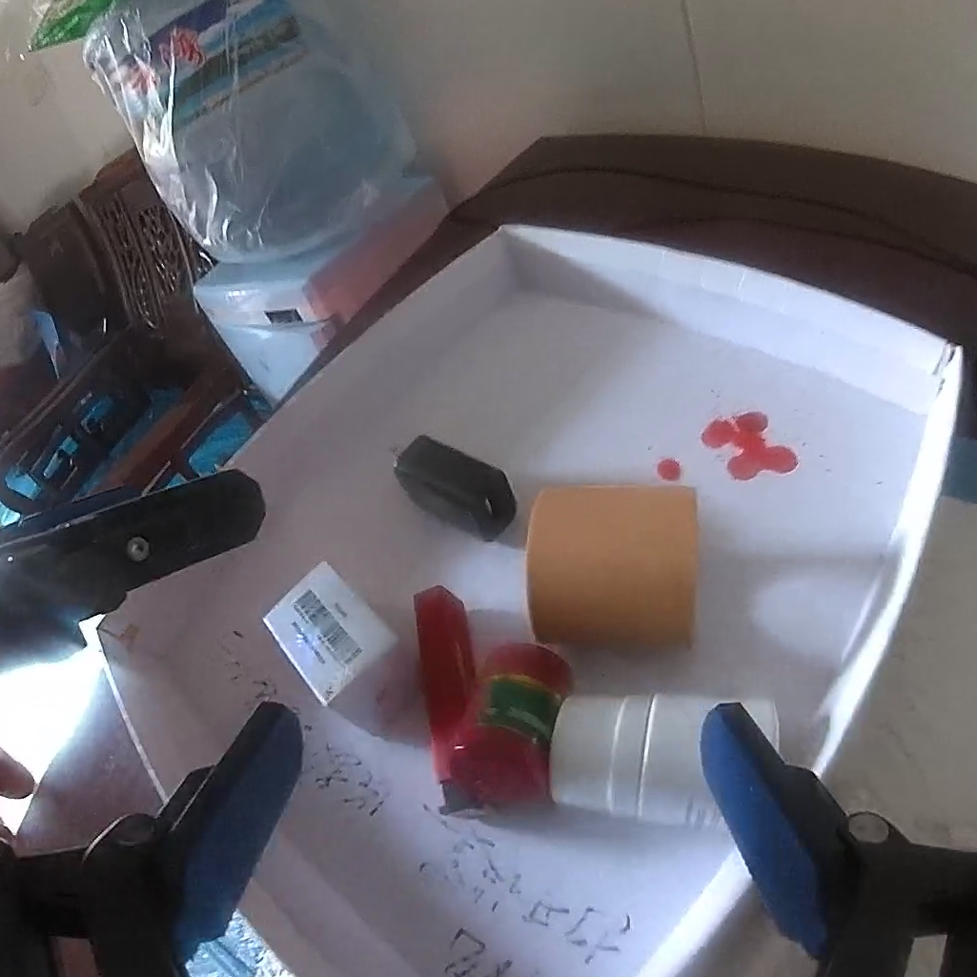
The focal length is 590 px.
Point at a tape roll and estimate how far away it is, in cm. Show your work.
Position in the image: (612, 565)
Edges: (525, 567), (699, 567)
Size in the image = 699 − 525 = 174 px
Real size ≈ 4.5 cm
Depth = focal length × real size / size in the image = 590 × 4.5 / 174 = 15.3 cm
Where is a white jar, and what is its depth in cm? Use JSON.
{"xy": [650, 751], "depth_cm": 13.0}
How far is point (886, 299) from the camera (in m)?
0.228
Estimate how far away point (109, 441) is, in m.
1.020
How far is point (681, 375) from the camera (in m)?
0.237
